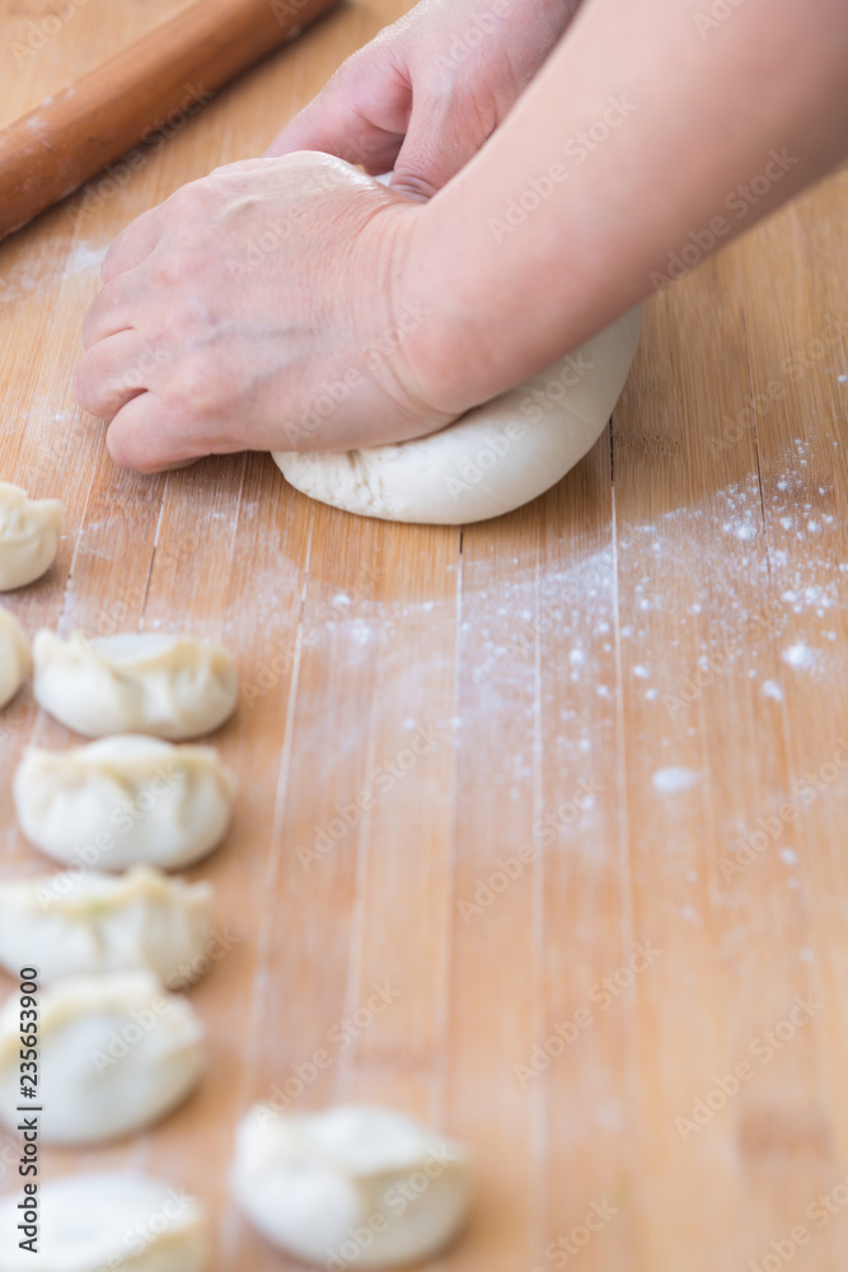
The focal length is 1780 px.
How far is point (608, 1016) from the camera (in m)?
0.546
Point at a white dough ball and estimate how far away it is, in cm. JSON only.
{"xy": [482, 445], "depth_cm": 64.0}
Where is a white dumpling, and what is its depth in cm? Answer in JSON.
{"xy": [125, 801], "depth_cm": 55.5}
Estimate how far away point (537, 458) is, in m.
0.648
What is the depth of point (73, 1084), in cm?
50.4
